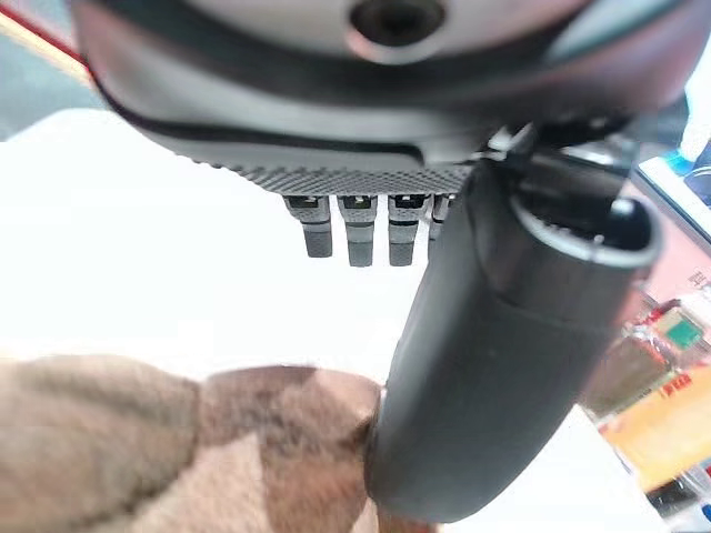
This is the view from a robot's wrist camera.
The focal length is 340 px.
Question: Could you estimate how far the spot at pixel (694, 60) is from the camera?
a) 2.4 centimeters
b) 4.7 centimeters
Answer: b

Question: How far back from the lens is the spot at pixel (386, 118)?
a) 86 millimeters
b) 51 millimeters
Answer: b

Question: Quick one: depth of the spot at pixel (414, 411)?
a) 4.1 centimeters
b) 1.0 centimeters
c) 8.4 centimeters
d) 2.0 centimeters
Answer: c

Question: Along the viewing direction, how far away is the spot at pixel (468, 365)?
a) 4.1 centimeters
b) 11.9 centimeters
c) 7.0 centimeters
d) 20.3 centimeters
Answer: c

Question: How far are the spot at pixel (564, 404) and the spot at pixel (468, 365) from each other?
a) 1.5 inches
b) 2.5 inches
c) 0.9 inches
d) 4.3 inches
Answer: c

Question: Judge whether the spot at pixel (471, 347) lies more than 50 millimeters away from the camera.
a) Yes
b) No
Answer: a

